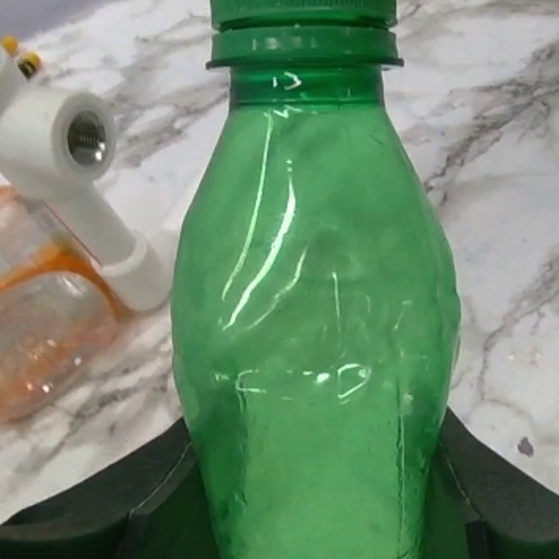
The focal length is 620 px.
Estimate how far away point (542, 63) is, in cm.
45.7
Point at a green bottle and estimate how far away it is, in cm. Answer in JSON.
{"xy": [316, 303], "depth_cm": 9.3}
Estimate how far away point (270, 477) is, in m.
0.095
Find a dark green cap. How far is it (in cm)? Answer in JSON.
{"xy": [289, 0], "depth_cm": 8.8}
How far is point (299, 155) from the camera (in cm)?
9.3
